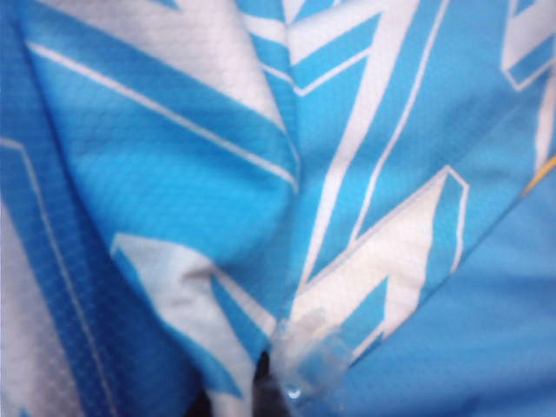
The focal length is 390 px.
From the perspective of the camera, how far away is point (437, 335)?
0.14 metres

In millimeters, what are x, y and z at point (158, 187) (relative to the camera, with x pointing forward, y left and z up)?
(104, 33, 6)

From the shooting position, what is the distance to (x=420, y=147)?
15.3cm

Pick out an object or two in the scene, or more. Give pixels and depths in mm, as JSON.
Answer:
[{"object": "blue-and-white cloth", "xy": [261, 175], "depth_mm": 113}]

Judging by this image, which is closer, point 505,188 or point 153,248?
point 153,248

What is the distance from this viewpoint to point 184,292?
98 mm

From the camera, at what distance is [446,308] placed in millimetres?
149

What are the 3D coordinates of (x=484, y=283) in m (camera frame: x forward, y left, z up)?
(0.156, -0.078, -0.029)

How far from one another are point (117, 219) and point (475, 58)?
0.509ft

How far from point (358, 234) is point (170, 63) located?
3.21 inches

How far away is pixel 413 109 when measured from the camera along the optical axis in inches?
6.02

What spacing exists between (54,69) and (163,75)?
0.03 m

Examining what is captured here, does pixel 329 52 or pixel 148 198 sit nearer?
pixel 148 198

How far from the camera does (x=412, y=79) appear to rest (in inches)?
6.07

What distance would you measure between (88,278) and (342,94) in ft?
0.33

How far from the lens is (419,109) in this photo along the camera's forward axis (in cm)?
15.4

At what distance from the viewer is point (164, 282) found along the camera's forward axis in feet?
0.32
